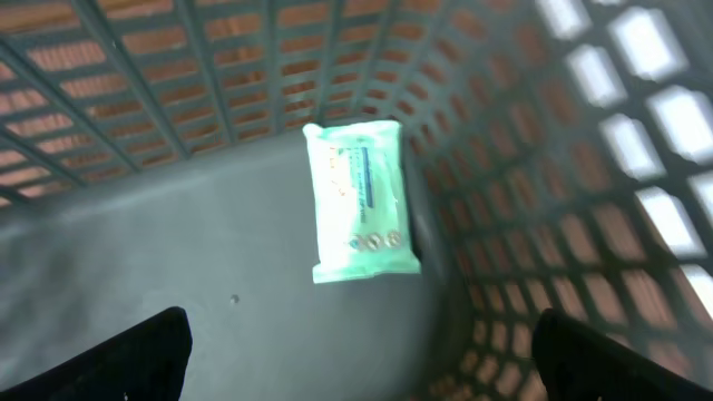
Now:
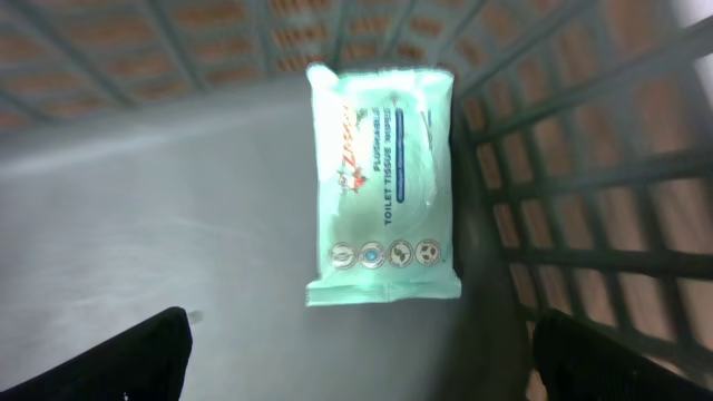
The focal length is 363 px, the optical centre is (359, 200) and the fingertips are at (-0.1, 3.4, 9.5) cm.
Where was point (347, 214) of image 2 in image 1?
[335, 218]
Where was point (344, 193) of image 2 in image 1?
[333, 204]
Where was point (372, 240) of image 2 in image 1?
[354, 234]
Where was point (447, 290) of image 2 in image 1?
[409, 267]
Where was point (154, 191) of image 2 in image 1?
[202, 213]
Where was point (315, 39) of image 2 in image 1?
[307, 108]
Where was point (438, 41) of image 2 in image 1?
[385, 103]
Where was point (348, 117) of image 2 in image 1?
[332, 154]
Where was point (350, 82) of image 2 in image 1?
[331, 132]
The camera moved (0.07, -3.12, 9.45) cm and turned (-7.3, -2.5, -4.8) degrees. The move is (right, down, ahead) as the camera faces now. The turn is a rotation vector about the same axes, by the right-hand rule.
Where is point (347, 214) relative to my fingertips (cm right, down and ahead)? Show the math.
Match in image 1: (335, 218)
Lens distortion: small
With the camera's turn undone = (335, 218) rotated by (7.3, 2.5, 4.8) degrees = (351, 170)
Disparity in y = 170 - 214 = -44 px
Pixels from centre = 170 - 200 = -30 px
Depth = (focal length * move down - pixels from centre * move ahead) / disparity = (363 * (-3.12) - (-30) * 9.45) / (-44) = (-1132.56 - (-283.5)) / (-44) = -849.06 / (-44) = 19.3 cm
Right of the camera = (x - centre x) * depth / focal length = (347 - 359) * 19.3 / 363 = -0.6 cm
Down from the camera = (y - centre y) * depth / focal length = (214 - 200) * 19.3 / 363 = 0.7 cm
From the fingertips = (right, down, depth) - fingertips = (-0.6, 0.7, 19.3) - (-0.1, 3.4, 9.5) = (-0.5, -2.7, 9.8) cm
Between the fingers? no
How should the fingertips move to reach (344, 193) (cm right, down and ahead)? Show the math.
Match in image 1: (333, 204)
Lens distortion: small
With the camera's turn undone = (333, 204) rotated by (7.3, 2.5, 4.8) degrees = (350, 156)
Disparity in y = 156 - 193 = -37 px
Pixels from centre = 156 - 200 = -44 px
Depth = (focal length * move down - pixels from centre * move ahead) / disparity = (363 * (-3.12) - (-44) * 9.45) / (-37) = (-1132.56 - (-415.8)) / (-37) = -716.76 / (-37) = 19.4 cm
Right of the camera = (x - centre x) * depth / focal length = (344 - 359) * 19.4 / 363 = -0.8 cm
Down from the camera = (y - centre y) * depth / focal length = (193 - 200) * 19.4 / 363 = -0.4 cm
From the fingertips = (right, down, depth) - fingertips = (-0.8, -0.4, 19.4) - (-0.1, 3.4, 9.5) = (-0.7, -3.8, 9.9) cm
Between the fingers? no
